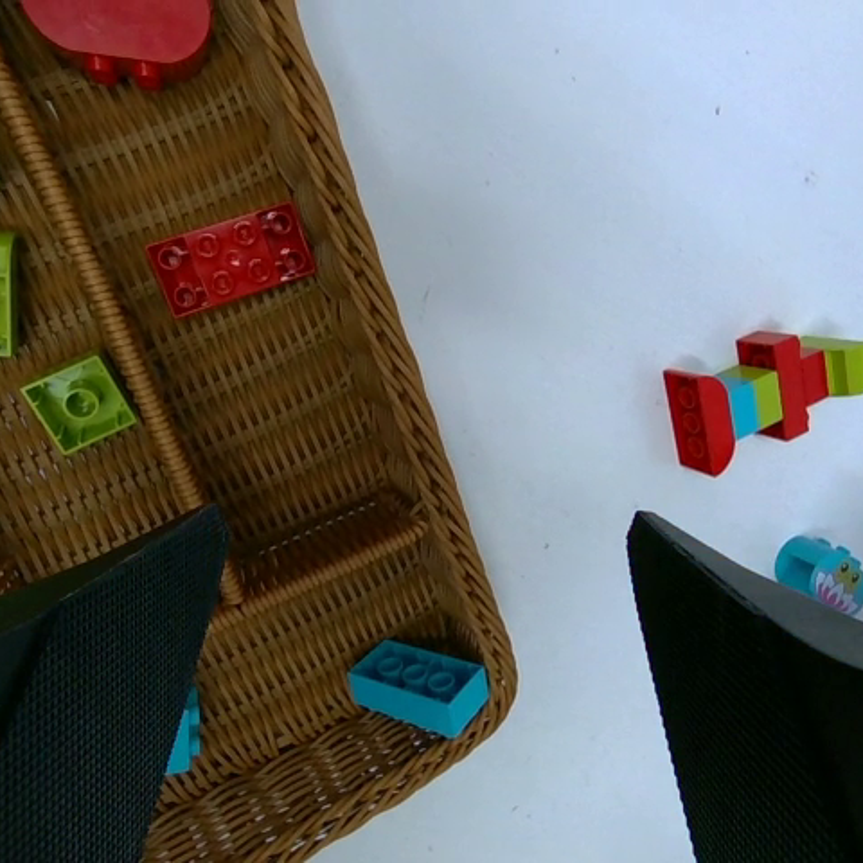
Question: Determine whether the flat red brick at x=231, y=259 is within 30 centimetres of the end-effector fingertips.
Answer: yes

